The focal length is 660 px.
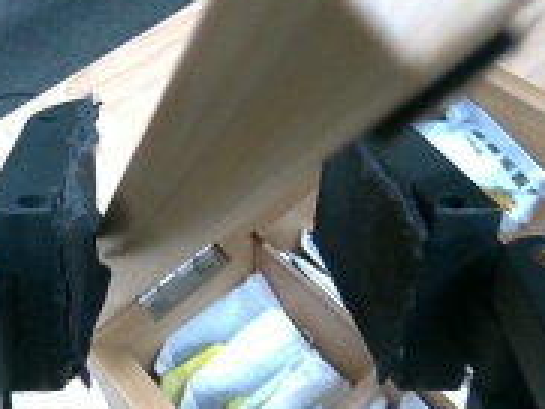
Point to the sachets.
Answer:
[251,365]

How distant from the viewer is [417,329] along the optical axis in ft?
0.281

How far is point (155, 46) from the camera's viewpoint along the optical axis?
0.442 m

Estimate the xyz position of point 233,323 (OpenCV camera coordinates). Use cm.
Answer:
(-1.7, 4.8, 26.8)

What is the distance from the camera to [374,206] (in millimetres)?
91

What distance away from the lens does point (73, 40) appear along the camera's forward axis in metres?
1.437

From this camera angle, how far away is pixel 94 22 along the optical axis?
147.4 centimetres

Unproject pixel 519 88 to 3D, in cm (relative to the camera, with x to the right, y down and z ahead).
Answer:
(11.0, -5.3, 31.5)

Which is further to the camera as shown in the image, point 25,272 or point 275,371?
point 275,371

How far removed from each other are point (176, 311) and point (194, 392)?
0.033m

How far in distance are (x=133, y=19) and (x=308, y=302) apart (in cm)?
135.1

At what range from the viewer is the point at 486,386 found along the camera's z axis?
3.22 inches

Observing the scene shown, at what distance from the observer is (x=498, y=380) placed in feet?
0.261

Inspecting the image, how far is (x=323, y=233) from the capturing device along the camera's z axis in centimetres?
11.5

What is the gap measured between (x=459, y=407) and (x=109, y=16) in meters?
1.428

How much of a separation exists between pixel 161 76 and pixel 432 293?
14.41 inches
